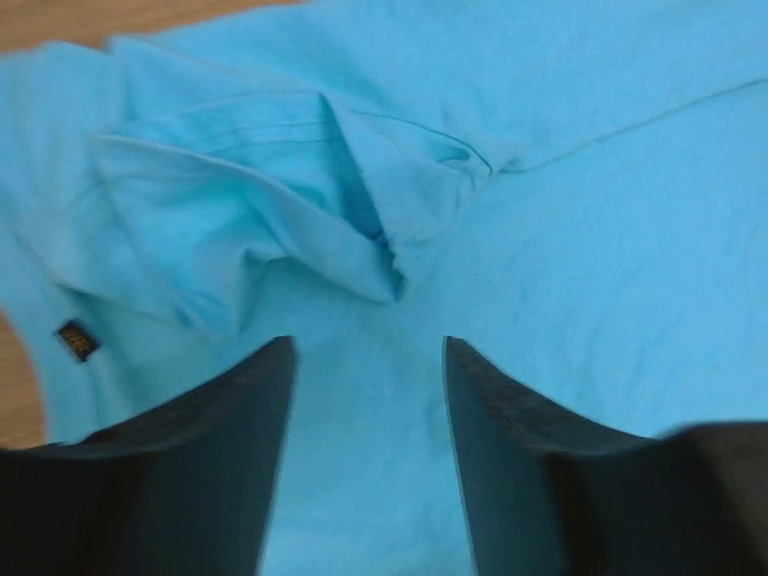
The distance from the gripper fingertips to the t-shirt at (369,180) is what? 84 millimeters
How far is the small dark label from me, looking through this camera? 204 millimeters
